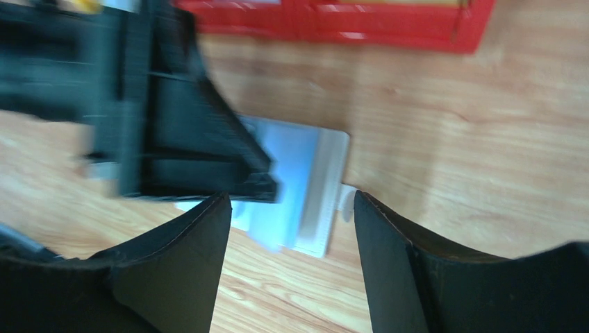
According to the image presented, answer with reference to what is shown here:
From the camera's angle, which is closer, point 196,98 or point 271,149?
point 196,98

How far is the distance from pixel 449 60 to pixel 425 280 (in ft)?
0.632

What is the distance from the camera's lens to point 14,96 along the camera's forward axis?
14.2 centimetres

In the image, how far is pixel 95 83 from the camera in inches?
5.43

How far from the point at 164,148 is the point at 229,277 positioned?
17.4 centimetres

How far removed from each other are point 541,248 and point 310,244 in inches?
6.19

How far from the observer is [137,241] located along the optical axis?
0.088 metres

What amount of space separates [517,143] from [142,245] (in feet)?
0.739

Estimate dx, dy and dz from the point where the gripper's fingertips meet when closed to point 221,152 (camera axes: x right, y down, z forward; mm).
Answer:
(-32, -25, 14)

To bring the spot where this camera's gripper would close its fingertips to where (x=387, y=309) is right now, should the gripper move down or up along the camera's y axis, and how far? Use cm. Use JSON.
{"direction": "down", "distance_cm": 3.0}

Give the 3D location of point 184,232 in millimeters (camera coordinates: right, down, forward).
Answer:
(-34, 21, 93)

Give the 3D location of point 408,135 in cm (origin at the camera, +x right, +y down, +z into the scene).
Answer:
(8.7, -2.2, 22.2)

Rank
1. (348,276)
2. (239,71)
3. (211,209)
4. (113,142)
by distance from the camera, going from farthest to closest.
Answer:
(239,71) → (348,276) → (113,142) → (211,209)

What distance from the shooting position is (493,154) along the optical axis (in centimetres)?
20.1

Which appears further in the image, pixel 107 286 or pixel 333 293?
pixel 333 293

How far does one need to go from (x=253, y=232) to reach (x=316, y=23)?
0.177m

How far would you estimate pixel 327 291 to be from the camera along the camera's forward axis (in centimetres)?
24.6

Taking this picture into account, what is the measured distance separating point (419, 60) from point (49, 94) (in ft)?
0.751

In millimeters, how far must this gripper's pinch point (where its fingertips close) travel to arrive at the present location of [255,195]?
32

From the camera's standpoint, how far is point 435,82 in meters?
0.215

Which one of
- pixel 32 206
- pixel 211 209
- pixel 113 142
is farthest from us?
pixel 32 206

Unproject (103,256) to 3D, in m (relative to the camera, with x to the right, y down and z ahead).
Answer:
(-0.046, 0.022, 0.072)

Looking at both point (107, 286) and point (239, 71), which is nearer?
point (107, 286)

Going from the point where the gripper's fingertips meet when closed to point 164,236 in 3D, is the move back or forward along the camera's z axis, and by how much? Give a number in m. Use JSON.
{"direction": "back", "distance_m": 0.059}

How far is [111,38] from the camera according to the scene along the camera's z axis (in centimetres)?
13.0

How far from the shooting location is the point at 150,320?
0.226 feet

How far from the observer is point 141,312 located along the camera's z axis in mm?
64
